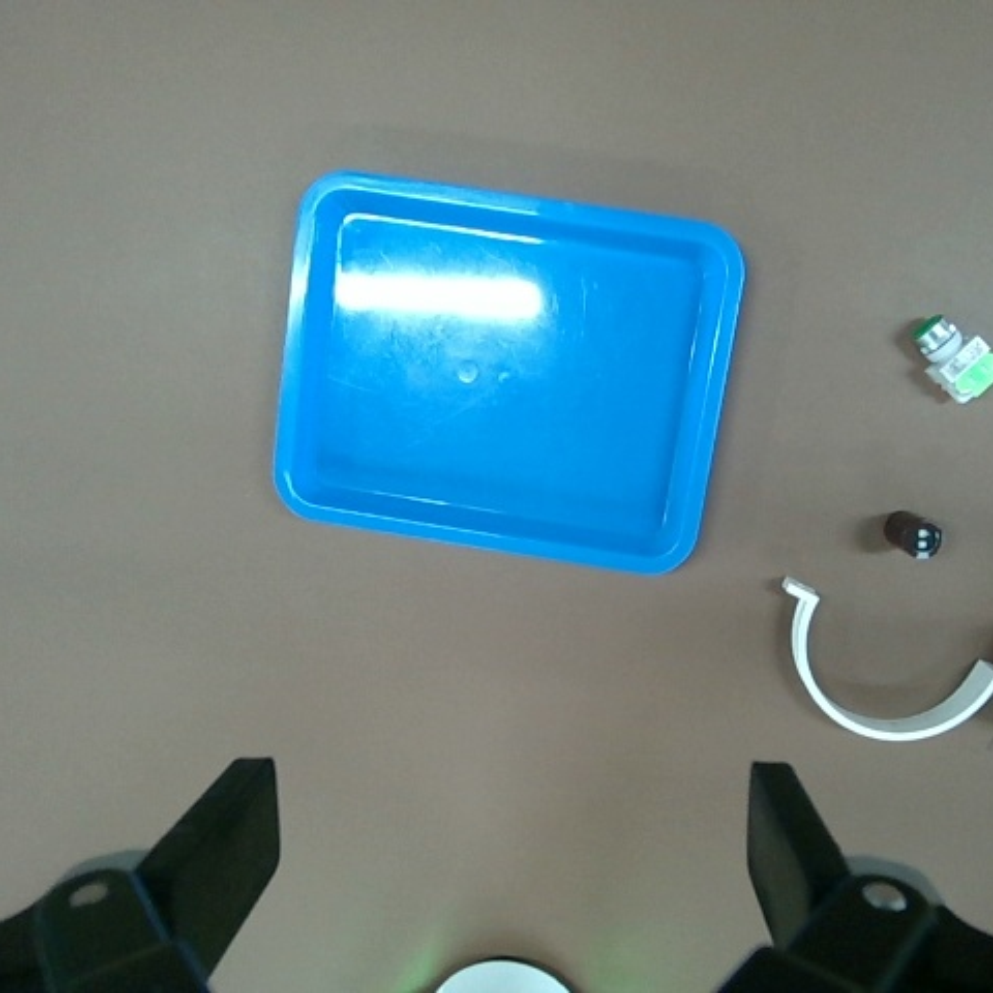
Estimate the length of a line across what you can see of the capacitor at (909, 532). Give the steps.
Physical size ≈ 4.5 cm
Endpoints: (886, 521), (939, 547)
Size in the image = √((939 - 886)² + (547 - 521)²) = 59 px
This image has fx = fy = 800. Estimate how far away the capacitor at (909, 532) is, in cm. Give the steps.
Distance from the camera = focal length · physical size / size in the image = 800 · 4.5 / 59 = 61.0 cm
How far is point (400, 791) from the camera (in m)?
0.68
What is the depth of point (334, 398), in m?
0.63
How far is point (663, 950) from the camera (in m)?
0.69
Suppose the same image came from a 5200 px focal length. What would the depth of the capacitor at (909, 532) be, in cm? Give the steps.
Distance from the camera = focal length · physical size / size in the image = 5200 · 4.5 / 59 = 396.6 cm
